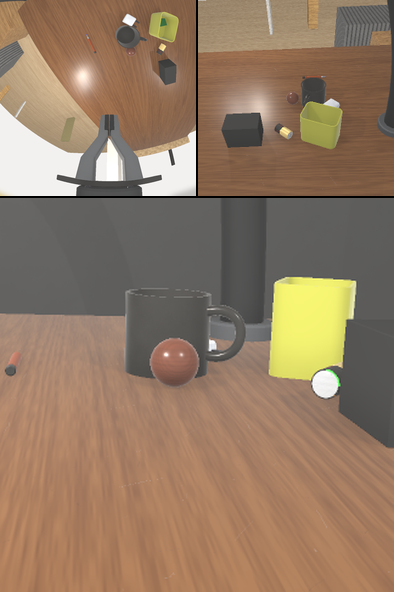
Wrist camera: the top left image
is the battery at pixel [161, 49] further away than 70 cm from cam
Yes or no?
No.
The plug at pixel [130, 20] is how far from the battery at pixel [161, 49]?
17.7 cm.
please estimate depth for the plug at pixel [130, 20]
26.1 cm.
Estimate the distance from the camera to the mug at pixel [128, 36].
32.2 cm.
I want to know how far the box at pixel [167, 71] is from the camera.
32.7 cm.
